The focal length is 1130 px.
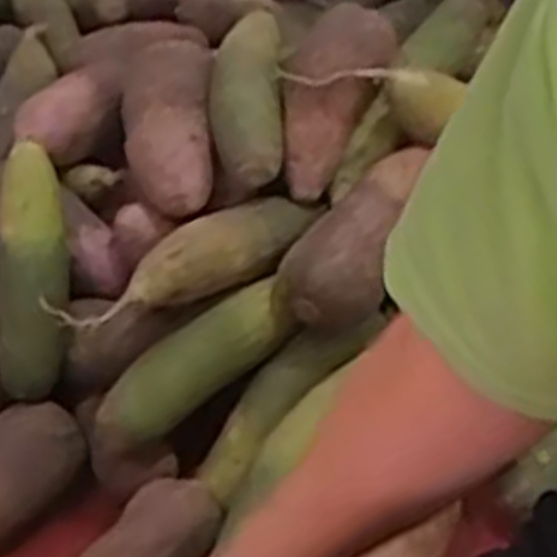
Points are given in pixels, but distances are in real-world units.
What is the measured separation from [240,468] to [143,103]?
12.00 inches

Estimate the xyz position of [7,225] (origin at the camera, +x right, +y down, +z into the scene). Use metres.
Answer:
(-0.199, -0.039, 0.814)

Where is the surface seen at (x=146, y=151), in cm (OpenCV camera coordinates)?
(-10.0, -9.6, 84.7)

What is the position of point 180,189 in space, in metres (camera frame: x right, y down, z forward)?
(-0.073, -0.067, 0.843)

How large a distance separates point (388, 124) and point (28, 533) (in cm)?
42.5

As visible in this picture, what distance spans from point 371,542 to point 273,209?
386mm

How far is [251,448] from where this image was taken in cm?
82.4

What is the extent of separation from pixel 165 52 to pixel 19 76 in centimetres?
15.7

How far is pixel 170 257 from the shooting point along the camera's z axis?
792mm

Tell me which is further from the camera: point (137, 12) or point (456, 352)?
point (137, 12)

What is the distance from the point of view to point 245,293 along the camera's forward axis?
0.848m

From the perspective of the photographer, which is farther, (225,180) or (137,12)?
(137,12)

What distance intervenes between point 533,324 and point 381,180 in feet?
1.679

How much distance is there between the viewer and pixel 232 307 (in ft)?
2.754

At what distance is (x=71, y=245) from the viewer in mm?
859

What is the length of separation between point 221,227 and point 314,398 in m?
0.142

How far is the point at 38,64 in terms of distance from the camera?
41.90 inches

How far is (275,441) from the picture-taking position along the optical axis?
79.6cm

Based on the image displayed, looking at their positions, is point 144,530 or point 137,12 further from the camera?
point 137,12

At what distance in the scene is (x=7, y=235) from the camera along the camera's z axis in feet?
2.670

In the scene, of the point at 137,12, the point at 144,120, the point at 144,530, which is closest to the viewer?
the point at 144,530

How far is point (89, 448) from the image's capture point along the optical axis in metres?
0.844

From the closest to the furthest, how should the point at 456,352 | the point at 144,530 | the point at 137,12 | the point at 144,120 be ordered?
1. the point at 456,352
2. the point at 144,530
3. the point at 144,120
4. the point at 137,12
